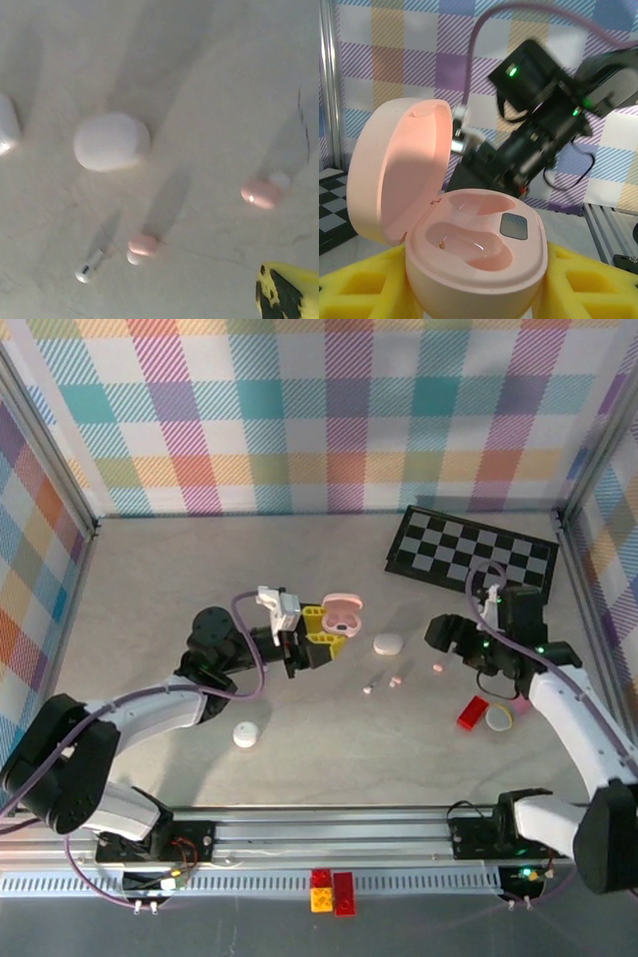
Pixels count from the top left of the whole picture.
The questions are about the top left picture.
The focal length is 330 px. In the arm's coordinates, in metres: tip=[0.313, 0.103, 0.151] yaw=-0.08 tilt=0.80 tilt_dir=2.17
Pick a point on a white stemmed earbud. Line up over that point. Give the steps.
White stemmed earbud: pixel (89, 265)
Going straight down, the gripper lands at: (242, 233)
Gap right in the picture ≈ -0.119 m
Gap up in the picture ≈ -0.030 m
Picture right, in the arm's axes = (cos(yaw), sin(yaw)) = (cos(-0.08), sin(-0.08)) = (0.997, -0.080)
Picture up, in the arm's axes = (-sin(yaw), cos(yaw)) = (0.080, 0.997)
Move = gap right × picture right + gap up × picture up = -0.119 × (0.997, -0.080) + (-0.030) × (0.080, 0.997) = (-0.121, -0.020) m
New position = tip + move = (0.313, 0.103) + (-0.121, -0.020) = (0.192, 0.083) m
Length of the move = √((-0.121)² + (-0.020)²) = 0.123 m
Lined up already (within 0.02 m)? 0.123 ≥ 0.02, so no
